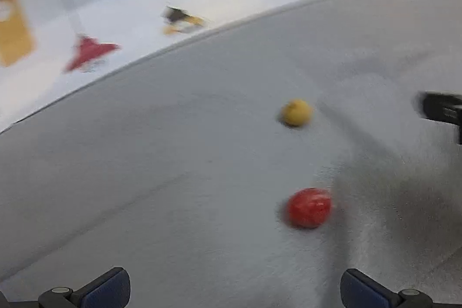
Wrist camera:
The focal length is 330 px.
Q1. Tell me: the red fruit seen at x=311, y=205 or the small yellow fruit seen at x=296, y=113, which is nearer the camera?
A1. the red fruit

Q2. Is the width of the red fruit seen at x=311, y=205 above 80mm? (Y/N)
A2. N

